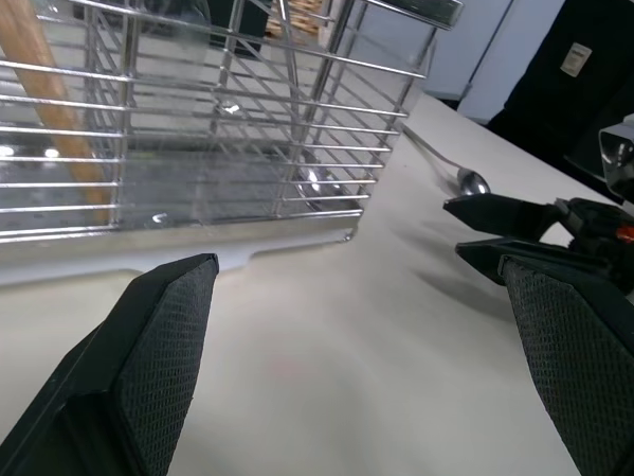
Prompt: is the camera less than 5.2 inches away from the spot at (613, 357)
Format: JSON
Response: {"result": true}

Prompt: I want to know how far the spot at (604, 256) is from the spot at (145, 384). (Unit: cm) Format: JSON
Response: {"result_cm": 24.2}

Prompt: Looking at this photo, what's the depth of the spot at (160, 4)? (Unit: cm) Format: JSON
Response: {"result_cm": 12.8}

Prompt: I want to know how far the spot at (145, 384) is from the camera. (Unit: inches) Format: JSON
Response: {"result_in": 2.5}

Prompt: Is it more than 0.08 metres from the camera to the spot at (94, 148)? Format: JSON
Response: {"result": true}

